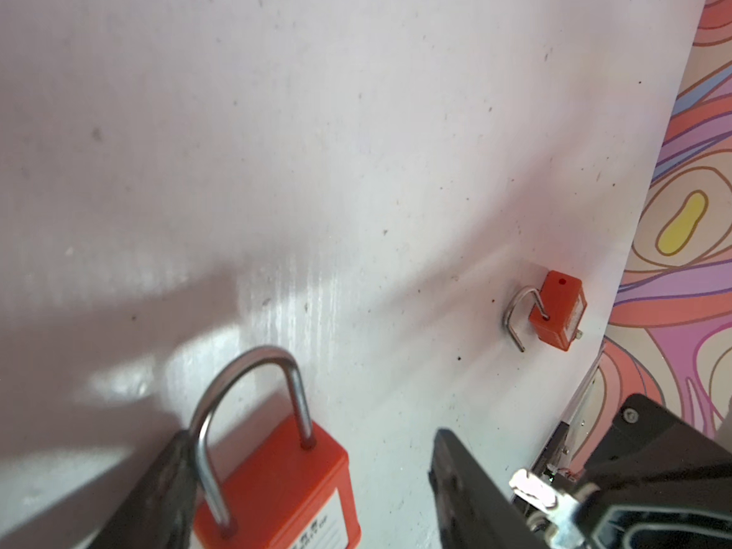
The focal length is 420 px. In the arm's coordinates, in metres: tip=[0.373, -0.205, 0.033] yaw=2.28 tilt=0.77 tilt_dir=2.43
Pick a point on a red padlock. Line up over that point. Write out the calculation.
Red padlock: pixel (282, 505)
Going straight down, the gripper lands at: (250, 403)
Error right in the image ≈ -0.003 m
Error up in the image ≈ -0.017 m
Image right, in the arm's axes = (cos(yaw), sin(yaw)) = (cos(2.28), sin(2.28)) = (-0.651, 0.759)
Image up, in the arm's axes = (-sin(yaw), cos(yaw)) = (-0.759, -0.651)
Move = error right · image right + error up · image up = -0.003 · (-0.651, 0.759) + (-0.017) · (-0.759, -0.651) = (0.015, 0.009) m
Target = tip + move = (0.373, -0.205) + (0.015, 0.009) = (0.388, -0.196) m
Distance to move = √(0.015² + 0.009²) = 0.017 m
Lined up before moving (within 0.02 m)? 0.017 < 0.02, so yes
